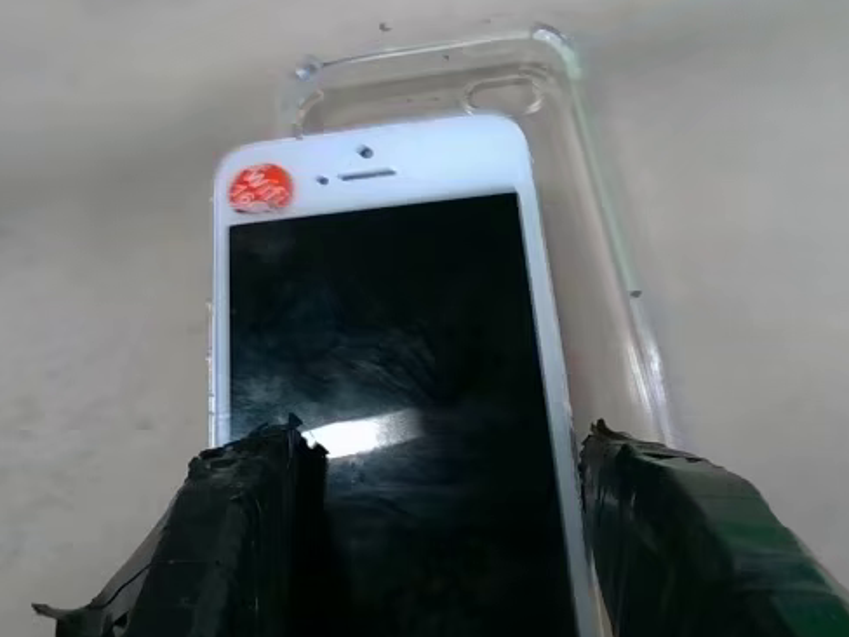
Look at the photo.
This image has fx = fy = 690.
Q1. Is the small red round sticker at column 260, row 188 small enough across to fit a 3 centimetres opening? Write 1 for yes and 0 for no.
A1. 1

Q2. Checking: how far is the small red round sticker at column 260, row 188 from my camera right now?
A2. about 12.1 centimetres

